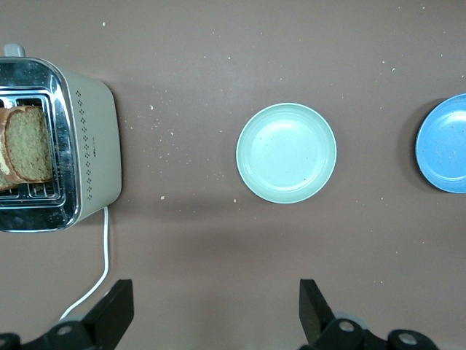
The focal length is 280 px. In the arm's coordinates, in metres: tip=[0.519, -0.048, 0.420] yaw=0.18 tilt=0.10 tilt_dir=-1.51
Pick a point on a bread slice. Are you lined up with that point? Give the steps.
Bread slice: at (25, 149)
Spot straight below the gripper: (232, 169)
Gap right in the image: about -0.270 m
Gap up in the image: about 0.065 m
Image right, in the arm's axes = (cos(yaw), sin(yaw)) = (cos(0.18), sin(0.18)) = (0.984, 0.179)
Image up, in the arm's axes = (-sin(yaw), cos(yaw)) = (-0.179, 0.984)
Move = gap right * image right + gap up * image up = -0.270 * (0.984, 0.179) + 0.065 * (-0.179, 0.984) = (-0.277, 0.016) m
New position = tip + move = (0.519, -0.048) + (-0.277, 0.016) = (0.242, -0.032) m
Length of the move = sqrt((-0.277)^2 + 0.016^2) = 0.277 m
Lined up (within 0.02 m)? 0.277 >= 0.02, so no
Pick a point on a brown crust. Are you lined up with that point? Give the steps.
Brown crust: at (10, 173)
Spot straight below the gripper: (232, 169)
Gap right in the image: about -0.279 m
Gap up in the image: about 0.038 m
Image right, in the arm's axes = (cos(yaw), sin(yaw)) = (cos(0.18), sin(0.18)) = (0.984, 0.179)
Image up, in the arm's axes = (-sin(yaw), cos(yaw)) = (-0.179, 0.984)
Move = gap right * image right + gap up * image up = -0.279 * (0.984, 0.179) + 0.038 * (-0.179, 0.984) = (-0.281, -0.013) m
New position = tip + move = (0.519, -0.048) + (-0.281, -0.013) = (0.238, -0.061) m
Length of the move = sqrt((-0.281)^2 + (-0.013)^2) = 0.281 m
Lined up (within 0.02 m)? 0.281 >= 0.02, so no
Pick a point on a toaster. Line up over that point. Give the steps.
Toaster: at (76, 103)
Spot straight below the gripper: (232, 169)
Gap right in the image: about -0.221 m
Gap up in the image: about 0.127 m
Image right, in the arm's axes = (cos(yaw), sin(yaw)) = (cos(0.18), sin(0.18)) = (0.984, 0.179)
Image up, in the arm's axes = (-sin(yaw), cos(yaw)) = (-0.179, 0.984)
Move = gap right * image right + gap up * image up = -0.221 * (0.984, 0.179) + 0.127 * (-0.179, 0.984) = (-0.240, 0.085) m
New position = tip + move = (0.519, -0.048) + (-0.240, 0.085) = (0.279, 0.037) m
Length of the move = sqrt((-0.240)^2 + 0.085^2) = 0.255 m
Lined up to begin with (within 0.02 m)? 0.255 >= 0.02, so no
